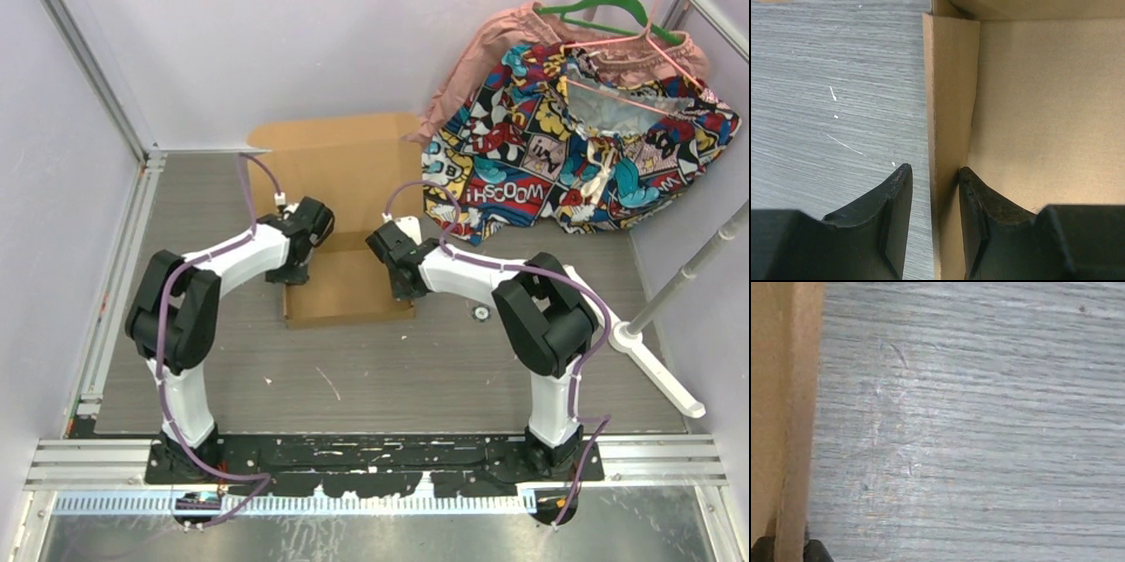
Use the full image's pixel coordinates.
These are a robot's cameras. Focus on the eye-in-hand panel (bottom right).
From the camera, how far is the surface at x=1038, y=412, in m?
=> 0.165 meters
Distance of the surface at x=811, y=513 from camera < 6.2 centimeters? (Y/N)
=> N
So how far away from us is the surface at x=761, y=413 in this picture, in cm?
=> 13.2 centimeters
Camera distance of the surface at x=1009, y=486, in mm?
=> 167 millimeters
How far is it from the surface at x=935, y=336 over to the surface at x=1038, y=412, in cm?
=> 3.8 centimeters
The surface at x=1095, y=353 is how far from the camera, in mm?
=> 166 millimeters
